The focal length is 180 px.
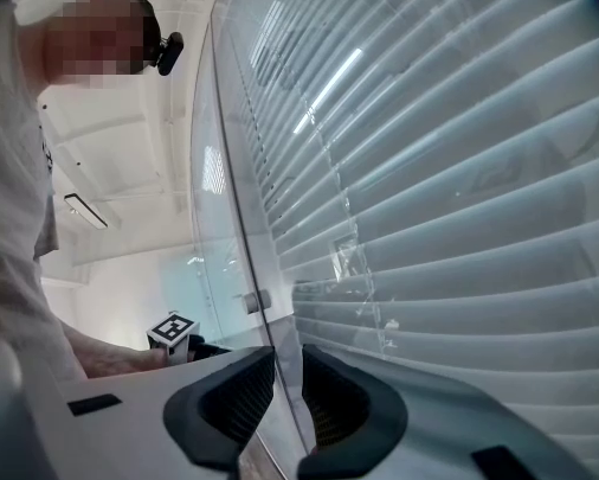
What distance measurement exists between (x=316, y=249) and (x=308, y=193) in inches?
2.39

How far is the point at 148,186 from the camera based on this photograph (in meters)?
2.812

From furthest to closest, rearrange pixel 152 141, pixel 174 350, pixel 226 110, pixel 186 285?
pixel 186 285 → pixel 152 141 → pixel 226 110 → pixel 174 350

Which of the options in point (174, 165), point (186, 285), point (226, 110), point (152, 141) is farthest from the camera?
point (186, 285)

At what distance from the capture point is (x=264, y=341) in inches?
9.44

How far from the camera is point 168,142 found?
218.8 cm

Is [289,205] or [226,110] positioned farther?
[226,110]

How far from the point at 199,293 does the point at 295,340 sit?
4355 mm

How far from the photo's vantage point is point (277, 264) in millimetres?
261

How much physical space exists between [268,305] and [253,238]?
0.334 feet

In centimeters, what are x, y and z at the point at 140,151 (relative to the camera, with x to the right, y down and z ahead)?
(-241.2, -145.1, 206.0)

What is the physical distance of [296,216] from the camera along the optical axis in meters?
0.214

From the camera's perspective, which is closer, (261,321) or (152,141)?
(261,321)

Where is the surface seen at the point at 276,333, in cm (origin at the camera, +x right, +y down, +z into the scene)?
(-3.3, 13.5, 23.6)

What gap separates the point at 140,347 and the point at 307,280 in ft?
15.688

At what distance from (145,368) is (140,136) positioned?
312.8 cm

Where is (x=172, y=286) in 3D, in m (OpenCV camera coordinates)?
(-2.930, 1.015, 3.462)

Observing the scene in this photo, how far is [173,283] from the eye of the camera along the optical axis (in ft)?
11.482

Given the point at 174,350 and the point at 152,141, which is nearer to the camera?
the point at 174,350

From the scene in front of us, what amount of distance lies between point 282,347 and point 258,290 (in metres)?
0.092

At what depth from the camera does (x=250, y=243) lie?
263 millimetres

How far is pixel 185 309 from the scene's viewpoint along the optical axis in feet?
11.225

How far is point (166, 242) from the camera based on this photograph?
12.213 feet
